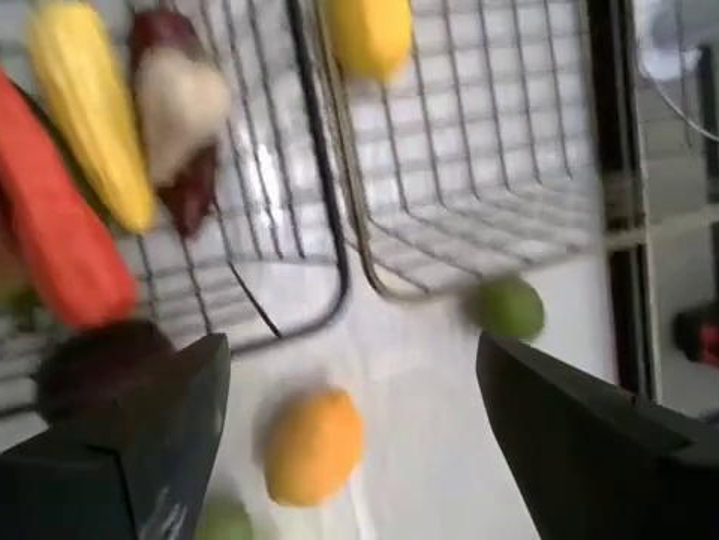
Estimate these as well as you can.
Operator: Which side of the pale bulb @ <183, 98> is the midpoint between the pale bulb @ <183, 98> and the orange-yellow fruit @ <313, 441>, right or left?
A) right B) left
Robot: A) right
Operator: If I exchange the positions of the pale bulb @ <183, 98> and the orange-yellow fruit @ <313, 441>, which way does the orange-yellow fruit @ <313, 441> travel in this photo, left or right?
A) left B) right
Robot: A) left
